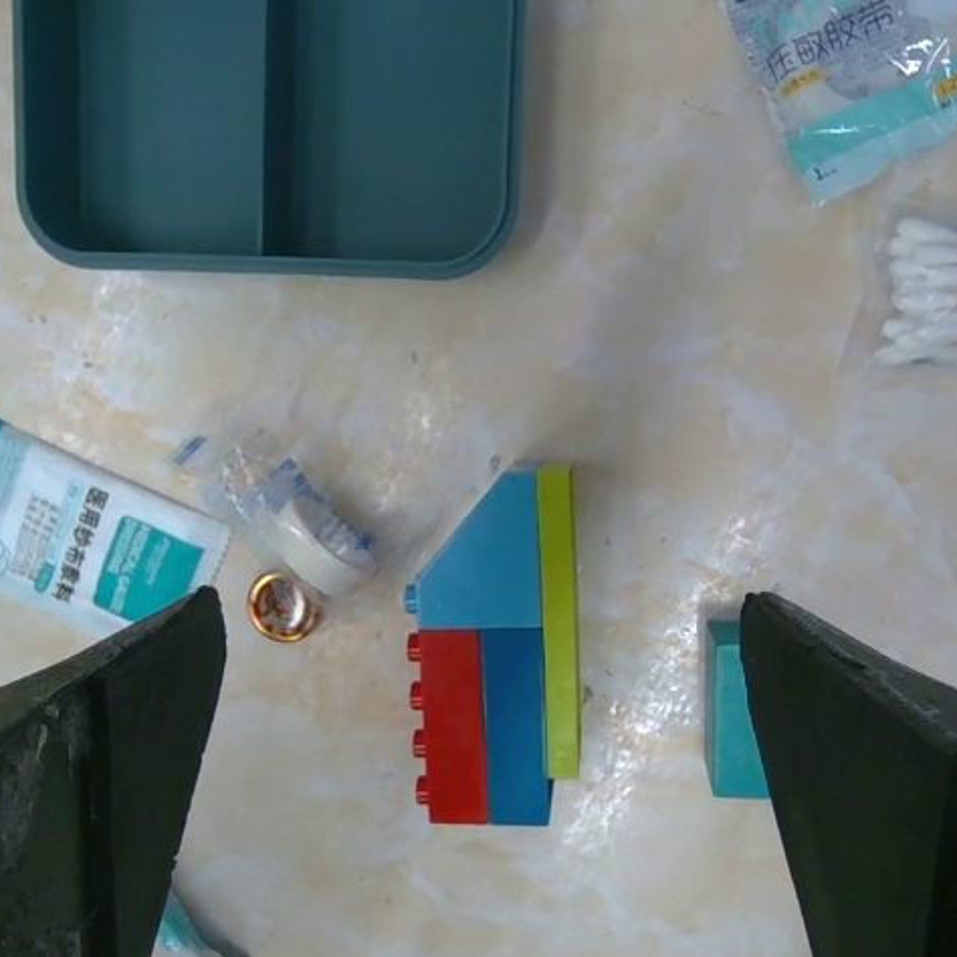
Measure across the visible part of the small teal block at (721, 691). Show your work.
True span ≈ 5.4 cm
Edge pixels: (709, 625), (740, 796)
Span in pixels = √((740 - 709)² + (796 - 625)²) = 174 px
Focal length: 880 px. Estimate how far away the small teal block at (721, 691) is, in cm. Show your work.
Distance from the camera = focal length × true span / span in pixels = 880 × 5.4 / 174 = 27.3 cm
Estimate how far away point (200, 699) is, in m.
0.14
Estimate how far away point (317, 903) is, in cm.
32.0
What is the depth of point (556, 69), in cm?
27.3
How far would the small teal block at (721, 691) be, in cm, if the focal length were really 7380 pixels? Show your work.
Distance from the camera = focal length × true span / span in pixels = 7380 × 5.4 / 174 = 229.0 cm
